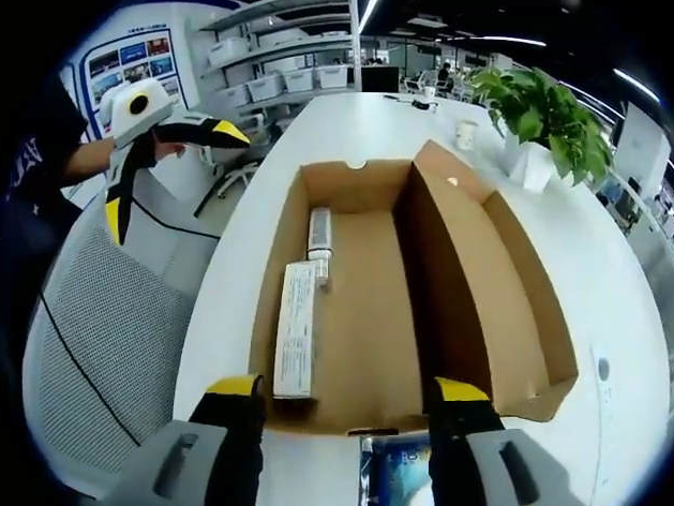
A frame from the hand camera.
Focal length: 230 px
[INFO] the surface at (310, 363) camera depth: 0.145 metres
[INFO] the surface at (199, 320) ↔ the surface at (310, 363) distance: 0.186 metres
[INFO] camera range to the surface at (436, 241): 0.205 metres
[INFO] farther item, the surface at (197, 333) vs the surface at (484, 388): The surface at (197, 333)
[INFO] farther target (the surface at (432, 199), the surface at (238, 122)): The surface at (238, 122)
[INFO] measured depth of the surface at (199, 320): 0.243 metres
